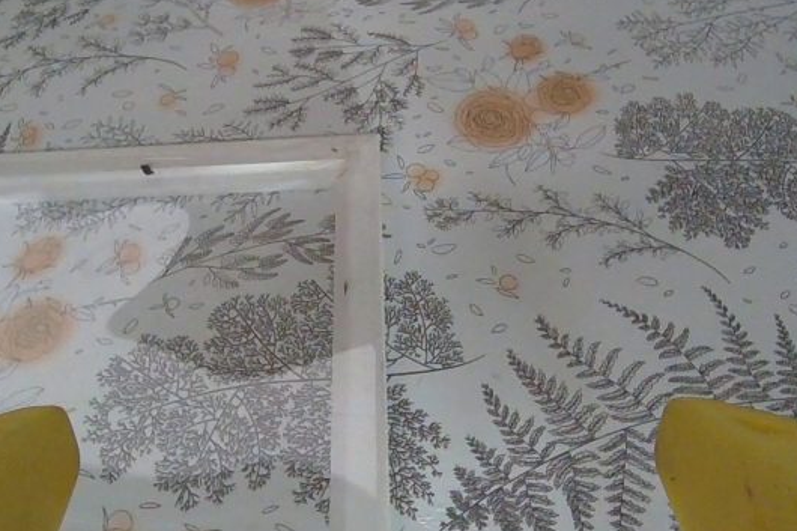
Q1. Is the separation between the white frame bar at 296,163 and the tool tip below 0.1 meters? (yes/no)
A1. No

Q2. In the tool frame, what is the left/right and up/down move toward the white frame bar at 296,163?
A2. 0.031 meters left, 0.034 meters down

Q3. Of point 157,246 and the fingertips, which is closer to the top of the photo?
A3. Point 157,246

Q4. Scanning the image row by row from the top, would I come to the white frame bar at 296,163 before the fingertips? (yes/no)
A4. Yes

